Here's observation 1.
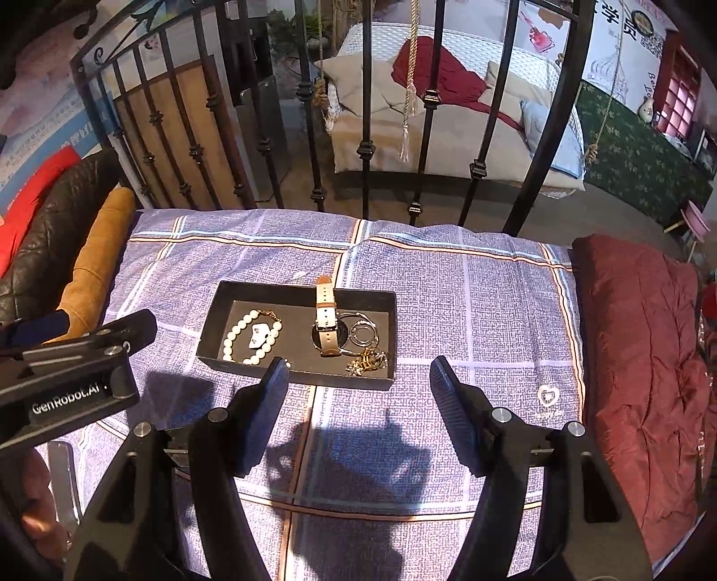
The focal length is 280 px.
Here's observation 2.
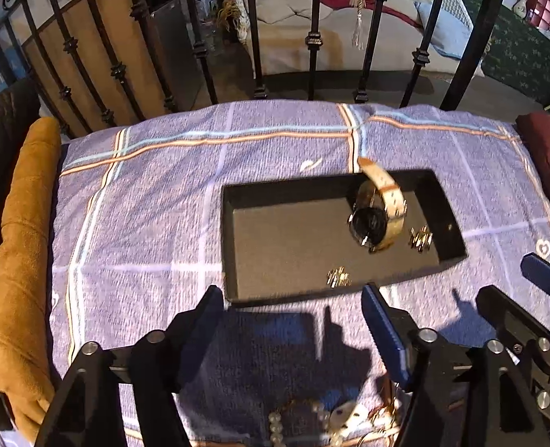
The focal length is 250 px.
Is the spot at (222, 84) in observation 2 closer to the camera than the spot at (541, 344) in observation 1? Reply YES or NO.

NO

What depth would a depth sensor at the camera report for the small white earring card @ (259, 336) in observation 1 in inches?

11.5 inches

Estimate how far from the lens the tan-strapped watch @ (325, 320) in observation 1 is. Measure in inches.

9.9 inches

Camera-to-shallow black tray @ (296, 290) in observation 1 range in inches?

11.5 inches

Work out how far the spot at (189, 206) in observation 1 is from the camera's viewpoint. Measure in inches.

29.7 inches

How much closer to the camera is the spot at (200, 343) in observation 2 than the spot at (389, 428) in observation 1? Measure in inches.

6.2 inches

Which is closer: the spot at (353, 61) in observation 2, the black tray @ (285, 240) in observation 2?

the black tray @ (285, 240) in observation 2

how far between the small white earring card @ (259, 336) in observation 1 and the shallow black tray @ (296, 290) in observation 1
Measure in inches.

2.7 inches

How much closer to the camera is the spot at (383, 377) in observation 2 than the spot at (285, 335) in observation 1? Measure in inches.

5.4 inches

